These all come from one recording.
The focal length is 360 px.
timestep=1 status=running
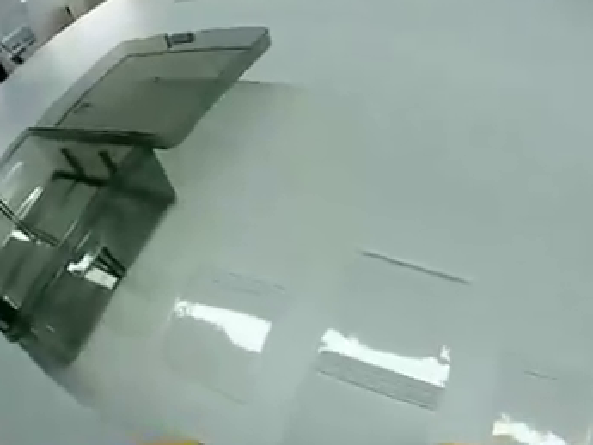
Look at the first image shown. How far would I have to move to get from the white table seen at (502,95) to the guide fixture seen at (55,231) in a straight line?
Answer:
roughly 12.9 inches
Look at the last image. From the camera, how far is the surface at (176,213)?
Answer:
About 7.7 inches.
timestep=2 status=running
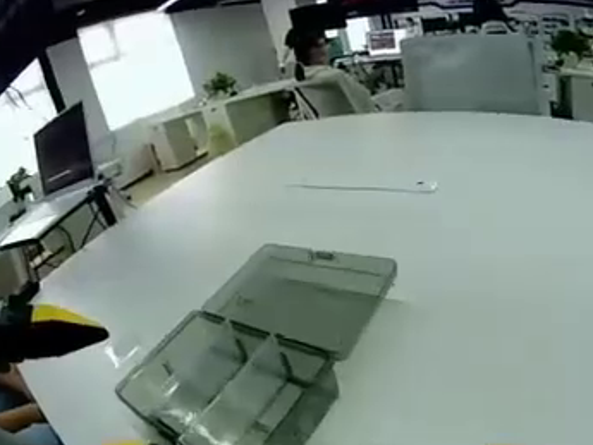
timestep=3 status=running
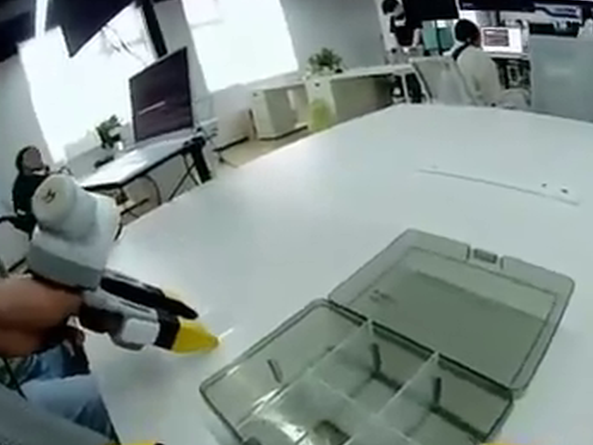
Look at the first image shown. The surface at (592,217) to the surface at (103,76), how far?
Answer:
~14.5 inches
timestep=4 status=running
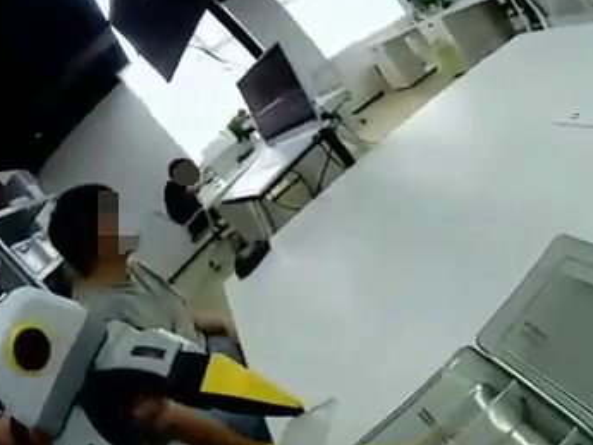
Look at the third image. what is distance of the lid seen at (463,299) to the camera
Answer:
Depth: 9.6 inches.
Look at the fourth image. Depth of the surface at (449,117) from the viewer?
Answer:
It's about 28.2 inches away.
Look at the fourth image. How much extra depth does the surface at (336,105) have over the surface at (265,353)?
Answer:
Looks like 78.3 inches.
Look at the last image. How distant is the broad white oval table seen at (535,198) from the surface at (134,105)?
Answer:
184.6 inches
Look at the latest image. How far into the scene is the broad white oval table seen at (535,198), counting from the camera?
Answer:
It's 13.9 inches away.
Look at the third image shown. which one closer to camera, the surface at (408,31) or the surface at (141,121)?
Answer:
Going with the surface at (141,121).
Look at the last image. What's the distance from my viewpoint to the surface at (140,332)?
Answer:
Looks like 7.2 inches.
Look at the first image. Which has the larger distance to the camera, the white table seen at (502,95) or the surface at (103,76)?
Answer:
My answer is the surface at (103,76).
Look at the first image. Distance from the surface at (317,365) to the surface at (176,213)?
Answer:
Looks like 4.5 inches.
